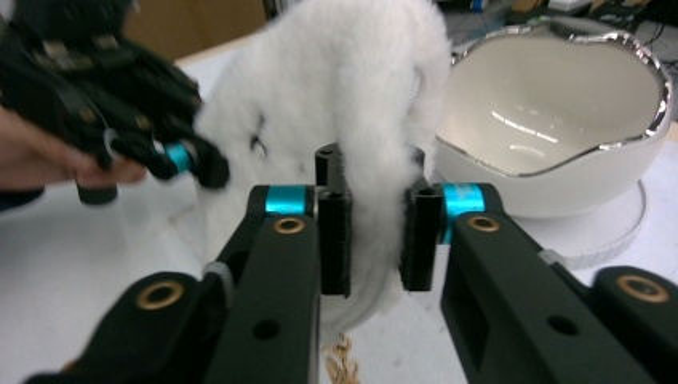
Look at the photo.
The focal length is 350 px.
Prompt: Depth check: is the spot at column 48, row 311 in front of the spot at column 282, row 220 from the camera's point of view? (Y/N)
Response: N

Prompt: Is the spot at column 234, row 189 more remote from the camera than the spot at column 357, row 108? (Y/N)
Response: Y

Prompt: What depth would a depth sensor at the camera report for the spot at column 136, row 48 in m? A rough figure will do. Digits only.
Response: 0.21

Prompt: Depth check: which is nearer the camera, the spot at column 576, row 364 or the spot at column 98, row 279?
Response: spot at column 576, row 364

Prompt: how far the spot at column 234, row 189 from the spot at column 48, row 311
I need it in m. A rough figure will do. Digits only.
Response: 0.17

